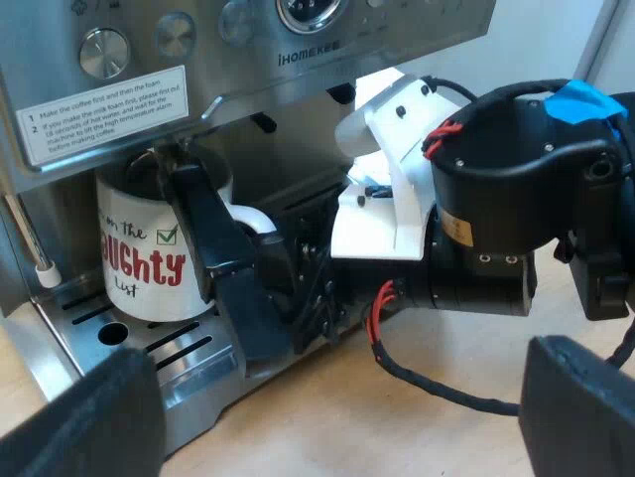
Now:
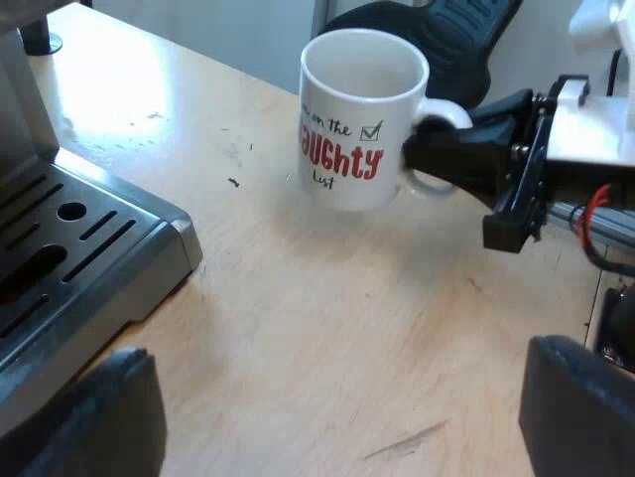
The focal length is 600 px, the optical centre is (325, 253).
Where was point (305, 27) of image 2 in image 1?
hidden
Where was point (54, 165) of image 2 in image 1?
[347, 176]
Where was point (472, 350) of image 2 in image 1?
out of view
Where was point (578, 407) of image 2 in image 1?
on the gripper
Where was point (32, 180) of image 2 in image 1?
[331, 183]
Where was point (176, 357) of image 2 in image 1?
[408, 351]
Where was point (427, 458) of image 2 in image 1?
out of view
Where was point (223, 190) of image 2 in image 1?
hidden
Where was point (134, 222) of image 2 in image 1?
hidden
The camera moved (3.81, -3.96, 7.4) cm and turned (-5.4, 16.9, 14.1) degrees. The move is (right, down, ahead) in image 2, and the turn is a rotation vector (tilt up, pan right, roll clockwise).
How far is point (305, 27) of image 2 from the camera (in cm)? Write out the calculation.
In image 1: hidden, so can't triangulate
Estimated depth ≈ 128.2 cm
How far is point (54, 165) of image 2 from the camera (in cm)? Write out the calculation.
In image 1: (347, 176)
Lens distortion: small
Without the rotation = (347, 176) rotated by (5.4, -16.9, -14.1) degrees = (139, 133)
Disparity in x = 139 - 54 = 85 px
Pixels from centre = 139 - 325 = -186 px
Depth = (focal length · move right - pixels from centre · move ahead) / disparity = (600 · 3.81 - (-186) · 7.4) / 85 = (2286 - (-1376.4)) / 85 = 3662.4 / 85 = 43.1 cm
